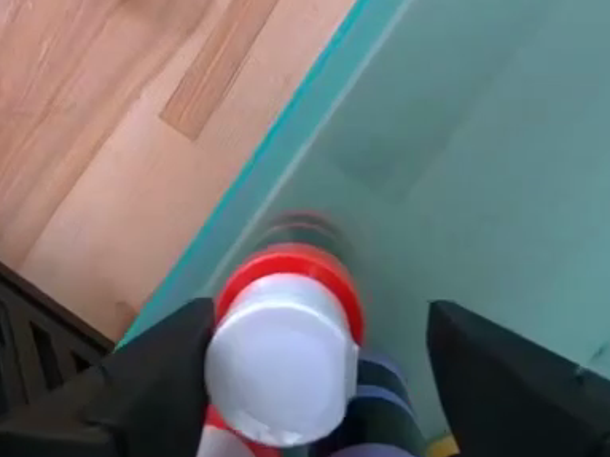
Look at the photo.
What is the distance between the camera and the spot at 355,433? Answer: 0.132 meters
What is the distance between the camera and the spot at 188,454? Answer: 0.086 meters
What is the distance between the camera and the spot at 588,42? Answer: 0.173 meters
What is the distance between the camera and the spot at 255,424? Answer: 0.086 meters
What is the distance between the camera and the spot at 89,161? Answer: 0.188 meters
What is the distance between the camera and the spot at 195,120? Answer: 0.183 meters
